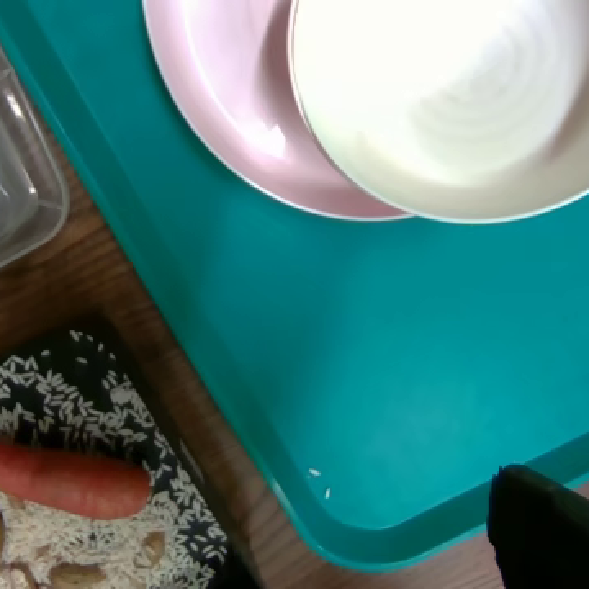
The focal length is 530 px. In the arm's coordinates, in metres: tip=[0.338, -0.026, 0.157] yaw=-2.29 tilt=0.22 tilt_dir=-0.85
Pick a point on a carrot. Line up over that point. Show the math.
Carrot: pixel (90, 485)
Spot straight below the gripper: (226, 287)
Error right in the picture ≈ -0.063 m
Error up in the picture ≈ -0.088 m
Picture right, in the arm's axes = (cos(yaw), sin(yaw)) = (cos(-2.29), sin(-2.29)) = (-0.659, -0.752)
Picture up, in the arm's axes = (-sin(yaw), cos(yaw)) = (0.752, -0.659)
Move = error right × picture right + error up × picture up = -0.063 × (-0.659, -0.752) + (-0.088) × (0.752, -0.659) = (-0.025, 0.105) m
Target = tip + move = (0.338, -0.026) + (-0.025, 0.105) = (0.313, 0.079) m
Distance to move = √((-0.025)² + 0.105²) = 0.108 m
Already lined up (within 0.02 m)? 0.108 ≥ 0.02, so no
